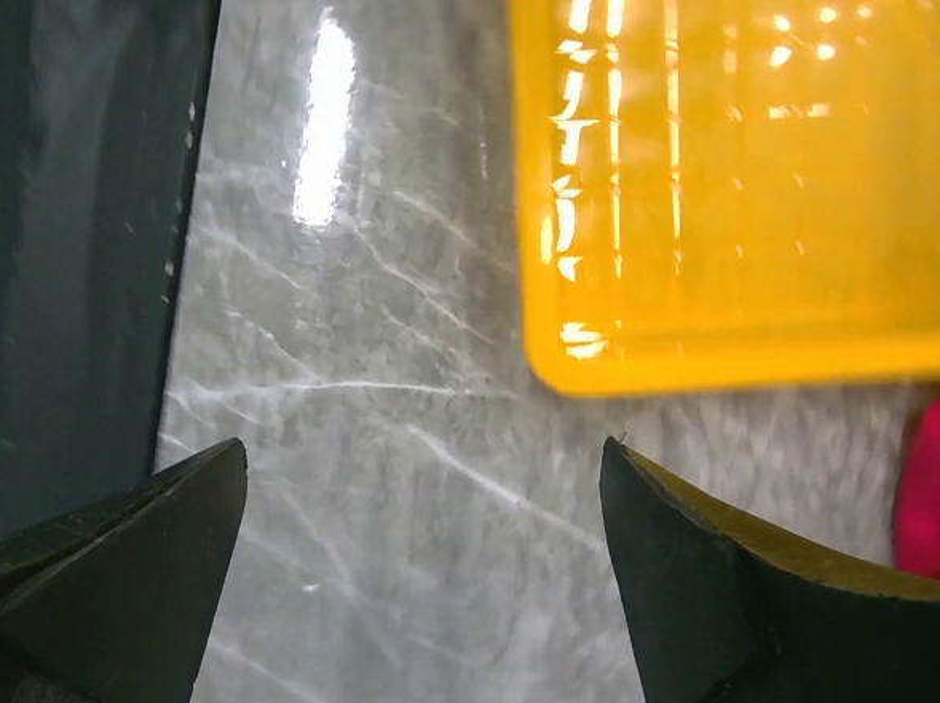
How should I move, left or right, to get my gripper in line with the yellow tray near 728,158?
Answer:
right
How far does the hand need to go straight ahead to be even with the yellow tray near 728,158?
Answer:
about 15.4 centimeters
Is the gripper to the left of the pink cloth near 916,509 in the image?
Answer:
yes
Give the along-axis distance from the fingertip plane to the pink cloth near 916,509.
Answer:
about 4.6 centimeters
